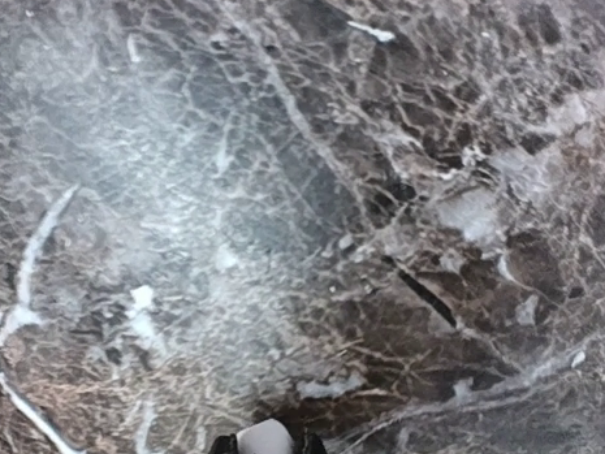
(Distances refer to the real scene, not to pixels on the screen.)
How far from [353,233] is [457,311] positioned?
0.027m

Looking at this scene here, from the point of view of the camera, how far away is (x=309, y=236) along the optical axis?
0.090m

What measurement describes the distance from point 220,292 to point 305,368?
1.02 inches

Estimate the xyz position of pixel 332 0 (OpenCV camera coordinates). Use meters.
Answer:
(0.006, -0.042, 0.077)

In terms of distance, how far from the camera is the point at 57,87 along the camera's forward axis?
92mm

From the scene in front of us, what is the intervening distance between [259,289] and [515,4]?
0.078m

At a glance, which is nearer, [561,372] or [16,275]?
[561,372]

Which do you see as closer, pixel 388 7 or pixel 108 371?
pixel 388 7

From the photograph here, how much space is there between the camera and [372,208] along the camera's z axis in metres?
0.086

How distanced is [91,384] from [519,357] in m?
0.113

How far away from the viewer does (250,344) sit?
99 millimetres

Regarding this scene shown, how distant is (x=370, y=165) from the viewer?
8.4 cm

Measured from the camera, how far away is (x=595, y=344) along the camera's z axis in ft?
0.273

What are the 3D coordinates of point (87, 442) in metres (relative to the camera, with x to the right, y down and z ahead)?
(-0.069, 0.071, 0.122)

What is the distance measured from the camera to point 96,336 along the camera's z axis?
10.8 centimetres

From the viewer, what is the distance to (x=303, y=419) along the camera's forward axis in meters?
0.102

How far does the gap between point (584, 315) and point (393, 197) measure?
0.165 ft

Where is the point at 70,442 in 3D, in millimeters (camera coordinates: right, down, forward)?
(-77, 74, 124)

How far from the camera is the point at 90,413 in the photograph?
0.385ft

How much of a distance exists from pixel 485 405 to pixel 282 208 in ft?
0.212
